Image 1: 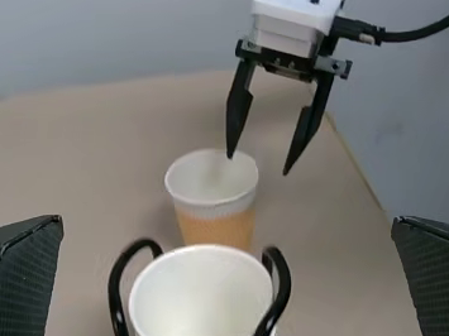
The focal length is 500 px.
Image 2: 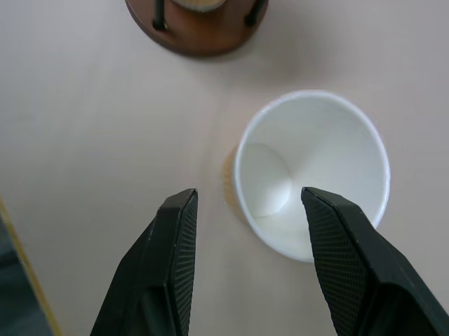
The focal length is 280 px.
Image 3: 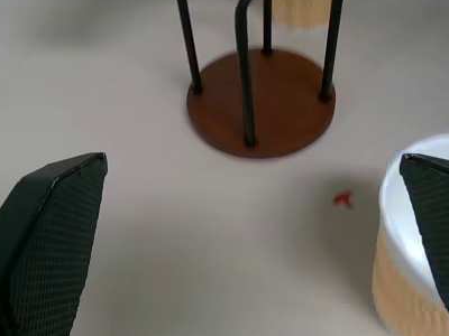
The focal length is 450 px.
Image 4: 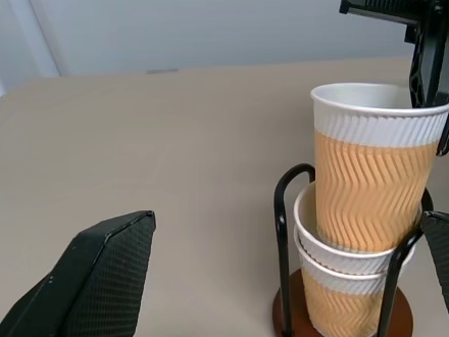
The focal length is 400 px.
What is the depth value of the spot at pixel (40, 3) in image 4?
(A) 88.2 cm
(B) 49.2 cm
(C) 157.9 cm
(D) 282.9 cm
A
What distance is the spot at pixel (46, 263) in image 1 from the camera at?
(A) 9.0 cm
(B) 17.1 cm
A
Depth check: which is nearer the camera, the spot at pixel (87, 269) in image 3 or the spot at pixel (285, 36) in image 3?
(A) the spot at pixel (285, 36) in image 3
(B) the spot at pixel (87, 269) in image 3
B
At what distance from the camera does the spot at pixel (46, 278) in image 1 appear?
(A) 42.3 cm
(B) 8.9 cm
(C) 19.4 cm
B
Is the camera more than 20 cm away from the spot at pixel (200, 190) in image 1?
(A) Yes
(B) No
A
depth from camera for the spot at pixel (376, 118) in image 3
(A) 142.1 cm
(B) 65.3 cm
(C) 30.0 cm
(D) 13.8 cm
C
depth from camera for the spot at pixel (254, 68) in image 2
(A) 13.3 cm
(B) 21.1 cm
B
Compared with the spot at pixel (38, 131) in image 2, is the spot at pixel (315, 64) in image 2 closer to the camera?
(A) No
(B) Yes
A
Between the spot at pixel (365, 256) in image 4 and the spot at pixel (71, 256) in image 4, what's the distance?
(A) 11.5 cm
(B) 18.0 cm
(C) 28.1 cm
B
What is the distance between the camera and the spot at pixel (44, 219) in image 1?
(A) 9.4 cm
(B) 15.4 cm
A
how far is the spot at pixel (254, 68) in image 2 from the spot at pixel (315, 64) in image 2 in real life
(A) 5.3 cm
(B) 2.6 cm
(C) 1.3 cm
A
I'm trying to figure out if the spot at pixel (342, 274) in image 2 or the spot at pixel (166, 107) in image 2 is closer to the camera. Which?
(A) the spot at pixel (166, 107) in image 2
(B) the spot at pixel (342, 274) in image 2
B
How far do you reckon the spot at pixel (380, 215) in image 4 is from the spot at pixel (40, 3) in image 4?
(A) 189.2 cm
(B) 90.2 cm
B
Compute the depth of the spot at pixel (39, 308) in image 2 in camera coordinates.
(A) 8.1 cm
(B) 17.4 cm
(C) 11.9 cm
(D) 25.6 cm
B
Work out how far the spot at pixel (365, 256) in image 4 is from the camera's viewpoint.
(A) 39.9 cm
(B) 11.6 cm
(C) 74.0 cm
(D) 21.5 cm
D
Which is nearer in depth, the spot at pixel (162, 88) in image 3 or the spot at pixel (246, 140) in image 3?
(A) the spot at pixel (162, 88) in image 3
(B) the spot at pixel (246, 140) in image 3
B
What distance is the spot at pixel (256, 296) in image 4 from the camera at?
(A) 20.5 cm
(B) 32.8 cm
B
